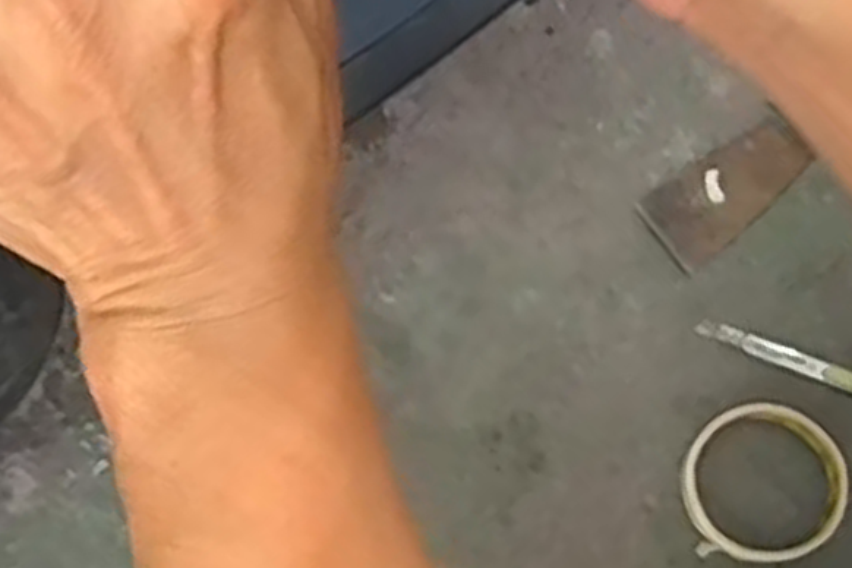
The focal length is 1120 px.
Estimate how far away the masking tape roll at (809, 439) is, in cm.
60.3
